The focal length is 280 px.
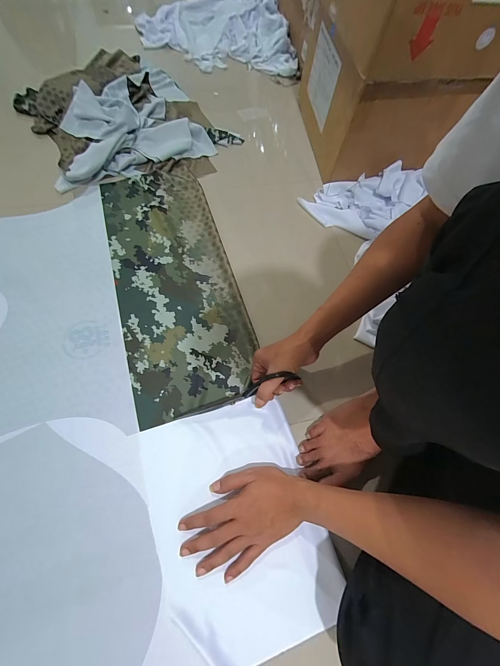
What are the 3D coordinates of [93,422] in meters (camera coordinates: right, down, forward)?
(-0.261, 0.149, 0.461)

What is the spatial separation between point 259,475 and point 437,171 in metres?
0.45

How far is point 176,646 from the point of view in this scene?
35.6 centimetres

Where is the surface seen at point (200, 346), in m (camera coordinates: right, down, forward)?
(-0.096, 0.026, 0.538)

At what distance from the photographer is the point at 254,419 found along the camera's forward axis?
0.49m

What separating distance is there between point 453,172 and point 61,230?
0.71 meters

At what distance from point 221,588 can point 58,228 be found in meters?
0.74

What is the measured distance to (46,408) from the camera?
459 mm

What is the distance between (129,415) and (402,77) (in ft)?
2.48

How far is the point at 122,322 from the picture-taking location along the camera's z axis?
539 mm

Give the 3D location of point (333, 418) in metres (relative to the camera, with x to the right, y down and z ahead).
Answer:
(0.144, 0.149, 0.481)

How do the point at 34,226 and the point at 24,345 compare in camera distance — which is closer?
the point at 24,345

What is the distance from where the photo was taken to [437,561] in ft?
0.82

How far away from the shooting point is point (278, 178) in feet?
2.44

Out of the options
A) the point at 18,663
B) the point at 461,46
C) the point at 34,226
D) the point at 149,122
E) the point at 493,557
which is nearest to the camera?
the point at 493,557

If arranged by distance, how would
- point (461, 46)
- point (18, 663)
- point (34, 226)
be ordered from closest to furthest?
point (18, 663) → point (461, 46) → point (34, 226)

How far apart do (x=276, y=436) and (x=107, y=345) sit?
0.35 metres

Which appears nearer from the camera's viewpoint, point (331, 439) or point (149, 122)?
point (331, 439)

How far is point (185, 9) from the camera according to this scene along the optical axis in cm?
89.6

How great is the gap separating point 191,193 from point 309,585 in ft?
2.63

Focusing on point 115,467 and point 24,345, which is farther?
point 24,345

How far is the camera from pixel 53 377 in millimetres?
481

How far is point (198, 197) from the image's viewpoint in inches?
26.99
